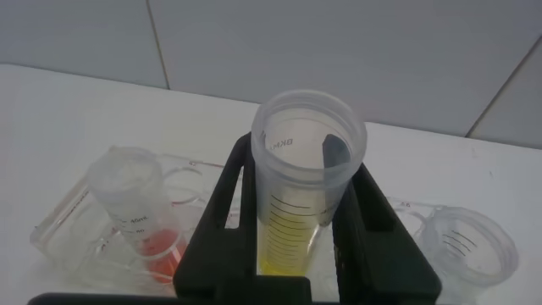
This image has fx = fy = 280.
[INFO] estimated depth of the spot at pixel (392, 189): 28 centimetres
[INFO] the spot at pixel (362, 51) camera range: 29 centimetres
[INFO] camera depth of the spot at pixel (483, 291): 20 centimetres
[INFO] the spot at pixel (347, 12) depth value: 27 centimetres
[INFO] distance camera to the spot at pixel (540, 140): 32 centimetres
